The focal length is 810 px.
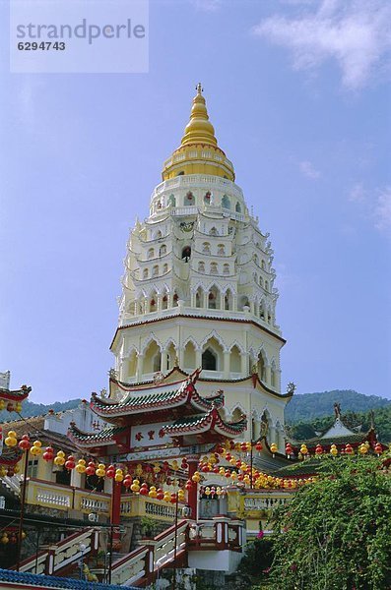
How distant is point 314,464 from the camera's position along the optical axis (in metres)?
37.8

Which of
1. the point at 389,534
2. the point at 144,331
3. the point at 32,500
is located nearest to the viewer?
the point at 389,534

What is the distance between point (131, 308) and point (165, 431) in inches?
1050

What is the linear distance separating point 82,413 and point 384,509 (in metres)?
24.4

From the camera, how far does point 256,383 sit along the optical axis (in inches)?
1906

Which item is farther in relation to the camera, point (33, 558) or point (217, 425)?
point (217, 425)

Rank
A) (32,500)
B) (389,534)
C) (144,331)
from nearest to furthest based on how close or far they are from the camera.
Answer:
(389,534) → (32,500) → (144,331)

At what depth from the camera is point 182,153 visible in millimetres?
58906

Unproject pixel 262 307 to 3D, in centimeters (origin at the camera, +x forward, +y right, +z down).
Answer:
(5362, 446, 82)

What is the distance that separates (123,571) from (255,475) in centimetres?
1003

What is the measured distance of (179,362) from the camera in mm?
48125

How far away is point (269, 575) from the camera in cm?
2256

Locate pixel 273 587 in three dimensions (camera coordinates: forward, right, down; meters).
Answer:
(21.05, 2.03, 7.65)

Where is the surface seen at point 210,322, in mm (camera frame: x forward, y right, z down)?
(49531, 908, 1664)

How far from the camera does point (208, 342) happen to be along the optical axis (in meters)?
49.8

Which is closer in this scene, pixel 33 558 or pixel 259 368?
pixel 33 558

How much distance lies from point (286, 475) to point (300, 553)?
59.8ft

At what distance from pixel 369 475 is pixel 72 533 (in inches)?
366

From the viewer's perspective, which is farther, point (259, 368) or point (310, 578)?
point (259, 368)

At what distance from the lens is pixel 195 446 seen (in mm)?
27516

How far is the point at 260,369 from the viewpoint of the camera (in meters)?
52.1

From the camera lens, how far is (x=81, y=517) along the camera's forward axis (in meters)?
27.2

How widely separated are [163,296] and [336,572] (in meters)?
33.3
